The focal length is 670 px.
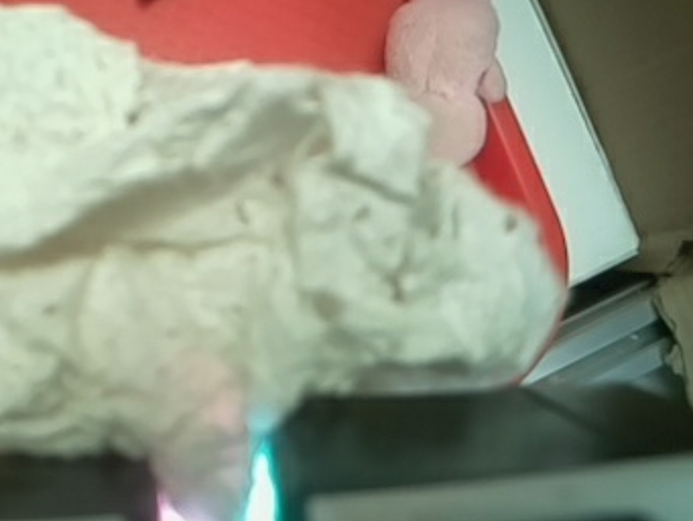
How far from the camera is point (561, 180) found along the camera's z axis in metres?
0.324

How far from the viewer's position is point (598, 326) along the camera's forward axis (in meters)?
0.330

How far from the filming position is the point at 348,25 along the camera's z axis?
0.292 m

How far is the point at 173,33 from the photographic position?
0.271 meters

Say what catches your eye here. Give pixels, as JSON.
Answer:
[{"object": "white paper", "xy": [98, 263]}]

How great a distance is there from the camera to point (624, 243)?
331mm

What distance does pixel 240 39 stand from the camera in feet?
0.915

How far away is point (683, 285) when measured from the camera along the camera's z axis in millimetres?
331
